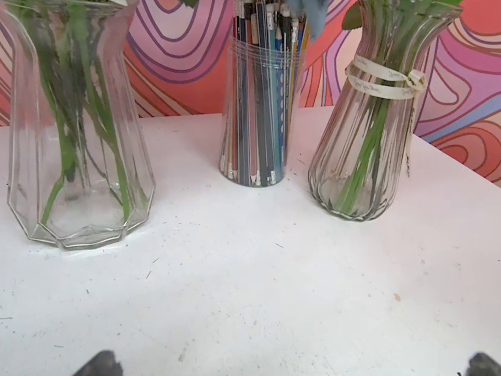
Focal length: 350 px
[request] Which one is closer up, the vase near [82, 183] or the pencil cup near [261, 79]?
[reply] the vase
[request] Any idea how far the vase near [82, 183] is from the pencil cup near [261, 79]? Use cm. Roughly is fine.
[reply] about 18 centimetres
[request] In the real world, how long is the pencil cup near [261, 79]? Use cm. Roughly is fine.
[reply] about 14 centimetres
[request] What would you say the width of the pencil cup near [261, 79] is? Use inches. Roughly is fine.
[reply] about 3 inches
